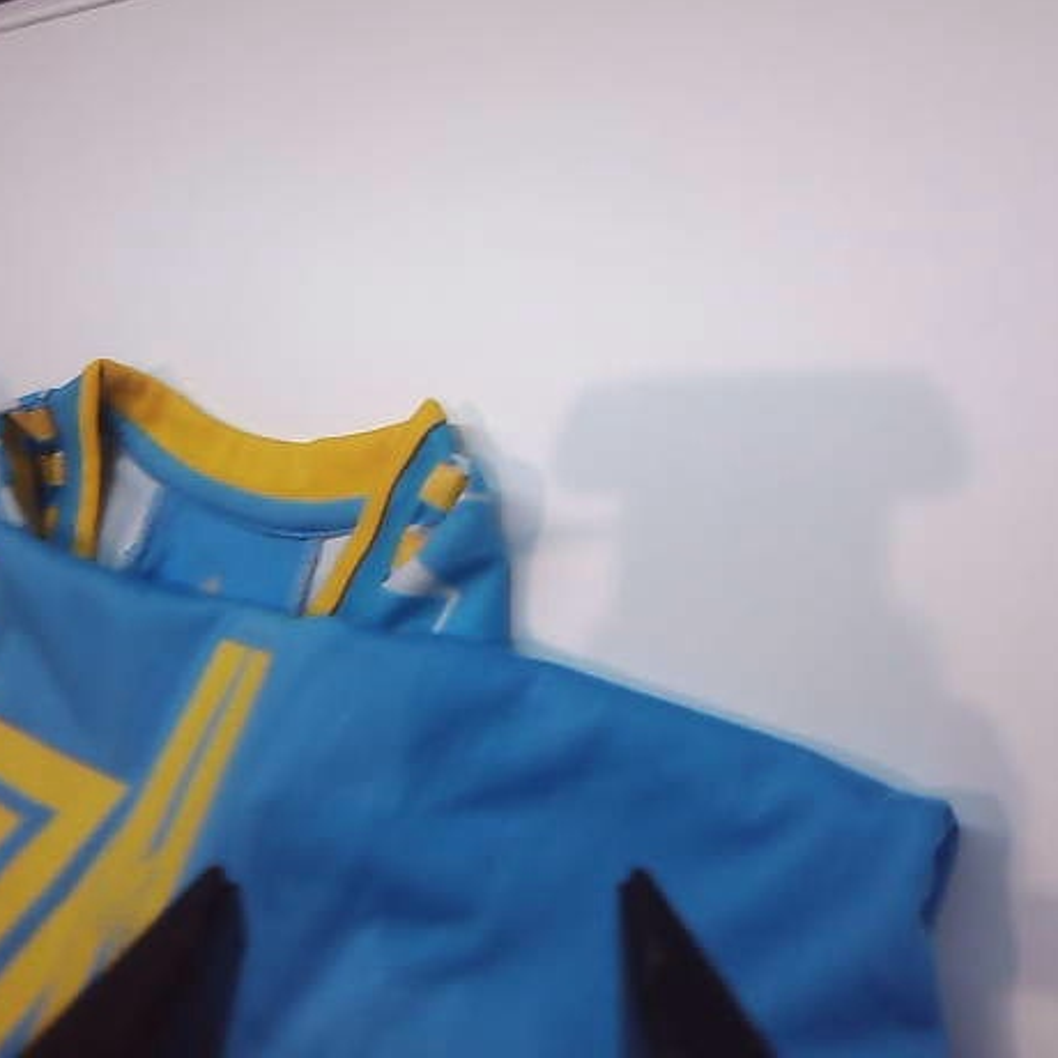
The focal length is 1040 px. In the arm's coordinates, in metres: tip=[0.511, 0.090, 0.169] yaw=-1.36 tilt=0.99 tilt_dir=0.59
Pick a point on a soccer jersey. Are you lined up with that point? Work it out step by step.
Soccer jersey: at (364, 527)
Where the gripper would land, going straight down: (800, 896)
Gap right in the picture: about -0.108 m
Gap up in the picture: about 0.086 m
Picture right, in the arm's axes = (cos(yaw), sin(yaw)) = (cos(-1.36), sin(-1.36)) = (0.209, -0.978)
Picture up, in the arm's axes = (-sin(yaw), cos(yaw)) = (0.978, 0.209)
Move = gap right * picture right + gap up * picture up = -0.108 * (0.209, -0.978) + 0.086 * (0.978, 0.209) = (0.062, 0.124) m
New position = tip + move = (0.511, 0.090) + (0.062, 0.124) = (0.573, 0.214) m
Length of the move = sqrt(0.062^2 + 0.124^2) = 0.139 m
Lined up (within 0.02 m)? 0.139 >= 0.02, so no
